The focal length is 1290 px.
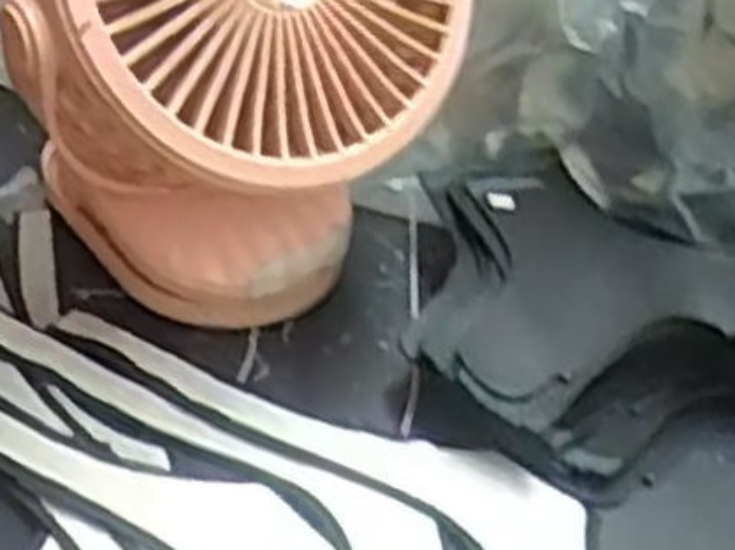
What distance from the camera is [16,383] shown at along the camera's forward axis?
1.208 feet

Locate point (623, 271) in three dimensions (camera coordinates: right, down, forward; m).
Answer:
(0.074, -0.001, 0.393)

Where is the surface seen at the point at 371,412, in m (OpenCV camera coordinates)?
(0.001, 0.039, 0.378)

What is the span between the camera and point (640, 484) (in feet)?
1.214

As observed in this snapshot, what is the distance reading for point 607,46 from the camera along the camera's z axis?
0.401 meters

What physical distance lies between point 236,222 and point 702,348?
0.142m

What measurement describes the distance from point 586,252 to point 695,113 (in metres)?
0.075

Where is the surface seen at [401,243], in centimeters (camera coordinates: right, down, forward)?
(1.1, -1.1, 44.2)

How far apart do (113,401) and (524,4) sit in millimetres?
184

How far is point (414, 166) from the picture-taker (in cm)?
43.9

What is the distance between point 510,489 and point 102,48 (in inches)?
6.35

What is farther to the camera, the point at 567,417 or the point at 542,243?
the point at 542,243

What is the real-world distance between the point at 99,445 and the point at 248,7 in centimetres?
12.6

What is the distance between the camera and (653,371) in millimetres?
380

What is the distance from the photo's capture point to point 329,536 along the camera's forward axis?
1.122 ft

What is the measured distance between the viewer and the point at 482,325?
38.1 cm

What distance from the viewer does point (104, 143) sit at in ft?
1.184

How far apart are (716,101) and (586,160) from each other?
46 mm

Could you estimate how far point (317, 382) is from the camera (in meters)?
0.391
